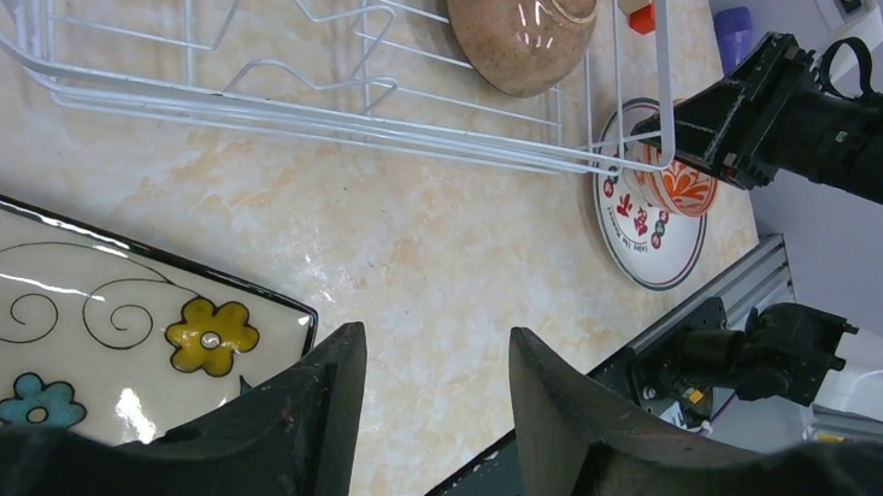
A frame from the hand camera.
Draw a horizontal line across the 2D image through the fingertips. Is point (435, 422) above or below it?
below
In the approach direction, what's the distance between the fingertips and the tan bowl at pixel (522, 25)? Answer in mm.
285
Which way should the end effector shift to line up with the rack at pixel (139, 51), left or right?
left
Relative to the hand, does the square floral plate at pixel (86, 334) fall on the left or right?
left
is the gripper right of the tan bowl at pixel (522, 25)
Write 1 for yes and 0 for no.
0
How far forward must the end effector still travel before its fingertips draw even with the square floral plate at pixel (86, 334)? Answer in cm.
6.5
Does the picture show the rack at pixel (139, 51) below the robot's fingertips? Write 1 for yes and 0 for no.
0
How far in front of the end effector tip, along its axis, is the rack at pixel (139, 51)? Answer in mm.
203
